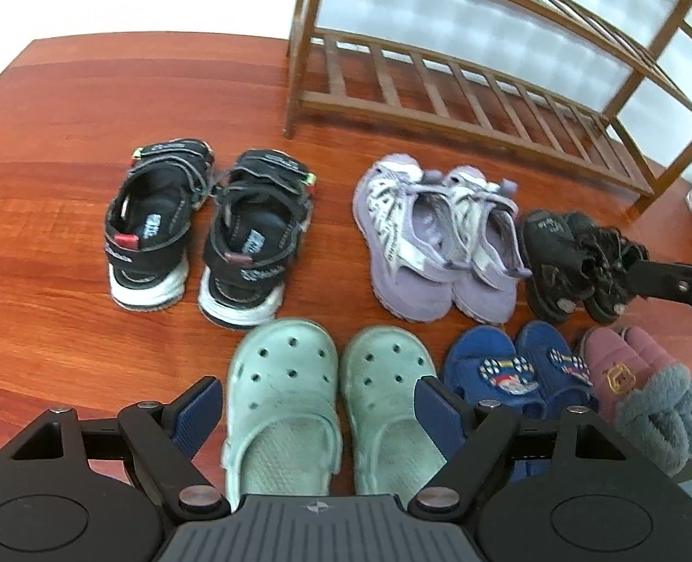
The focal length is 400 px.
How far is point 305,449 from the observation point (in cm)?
25.6

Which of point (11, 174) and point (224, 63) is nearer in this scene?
point (11, 174)

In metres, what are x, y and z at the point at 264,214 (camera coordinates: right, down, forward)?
(-0.072, -0.059, 0.352)

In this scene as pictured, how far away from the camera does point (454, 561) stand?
0.046 m

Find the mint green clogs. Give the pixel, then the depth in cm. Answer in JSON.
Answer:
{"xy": [286, 390], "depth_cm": 27.3}

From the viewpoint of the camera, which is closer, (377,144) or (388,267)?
(388,267)

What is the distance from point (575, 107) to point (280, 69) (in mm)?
579

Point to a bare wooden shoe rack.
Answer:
(474,92)

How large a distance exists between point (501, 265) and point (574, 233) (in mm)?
220

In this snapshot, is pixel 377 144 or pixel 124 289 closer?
pixel 124 289

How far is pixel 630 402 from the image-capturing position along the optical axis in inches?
12.08

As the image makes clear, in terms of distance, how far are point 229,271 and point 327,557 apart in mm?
252

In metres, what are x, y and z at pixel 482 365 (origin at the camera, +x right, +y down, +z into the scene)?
(0.116, 0.071, 0.325)

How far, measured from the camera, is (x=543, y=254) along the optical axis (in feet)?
1.379

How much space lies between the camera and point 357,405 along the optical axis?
0.957 feet

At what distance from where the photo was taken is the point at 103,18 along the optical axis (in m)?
0.511

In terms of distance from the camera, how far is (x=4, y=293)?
282 mm

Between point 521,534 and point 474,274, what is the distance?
1.159ft

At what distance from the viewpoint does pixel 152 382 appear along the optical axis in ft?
0.952
